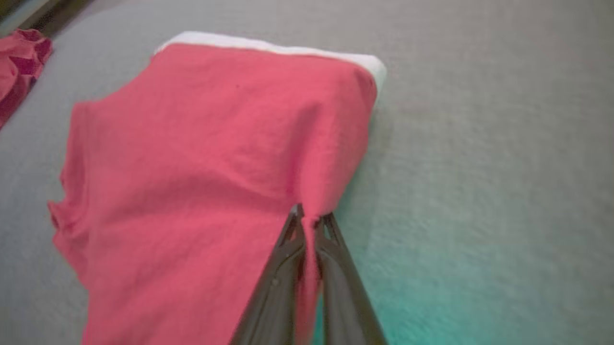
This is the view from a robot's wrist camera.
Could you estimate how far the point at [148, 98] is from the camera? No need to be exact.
14 centimetres
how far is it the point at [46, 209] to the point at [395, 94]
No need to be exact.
28 centimetres
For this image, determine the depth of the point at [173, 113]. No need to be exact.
13 centimetres
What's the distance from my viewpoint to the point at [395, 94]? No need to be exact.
15 centimetres
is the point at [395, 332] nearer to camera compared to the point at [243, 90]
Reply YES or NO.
YES
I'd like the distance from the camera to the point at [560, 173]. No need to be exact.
11 centimetres
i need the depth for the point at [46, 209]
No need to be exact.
18 centimetres
